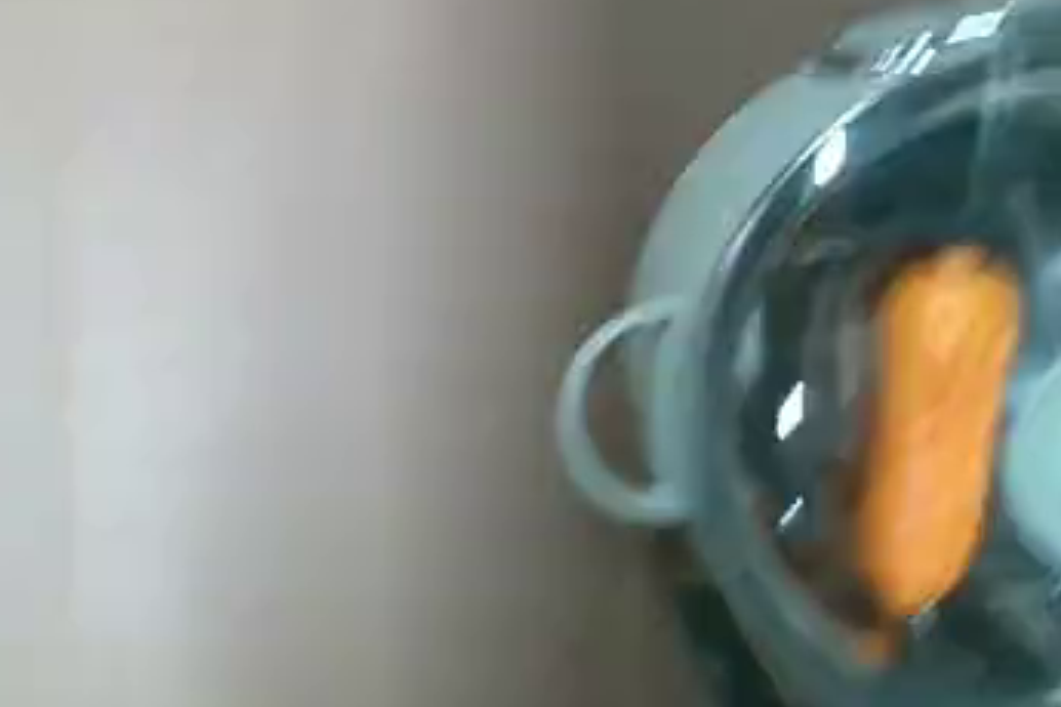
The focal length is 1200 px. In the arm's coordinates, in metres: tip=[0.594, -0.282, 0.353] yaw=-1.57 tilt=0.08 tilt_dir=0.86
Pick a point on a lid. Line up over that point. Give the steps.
Lid: at (1016, 398)
Where the gripper would land: (428, 270)
Gap right in the image ≈ 0.215 m
Gap up in the image ≈ -0.038 m
Image right, in the arm's axes = (cos(yaw), sin(yaw)) = (cos(-1.57), sin(-1.57)) = (0.001, -1.000)
Image up, in the arm's axes = (-sin(yaw), cos(yaw)) = (1.000, 0.001)
Move = gap right × image right + gap up × image up = 0.215 × (0.001, -1.000) + (-0.038) × (1.000, 0.001) = (-0.038, -0.215) m
Target = tip + move = (0.594, -0.282) + (-0.038, -0.215) = (0.556, -0.497) m
Distance to move = √((-0.038)² + (-0.215)²) = 0.218 m
Lined up before the move (within 0.02 m)? 0.218 ≥ 0.02, so no
